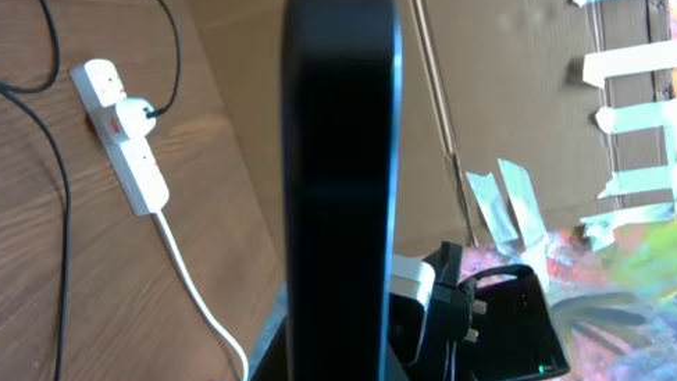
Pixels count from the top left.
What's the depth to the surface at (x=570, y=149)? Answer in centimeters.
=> About 91.4cm.
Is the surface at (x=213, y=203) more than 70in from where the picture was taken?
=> No.
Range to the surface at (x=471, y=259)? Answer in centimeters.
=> About 102.5cm.
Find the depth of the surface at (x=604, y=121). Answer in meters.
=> About 0.887m.
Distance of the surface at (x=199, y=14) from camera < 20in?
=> No.
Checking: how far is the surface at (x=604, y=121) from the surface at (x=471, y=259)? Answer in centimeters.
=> About 39.5cm.
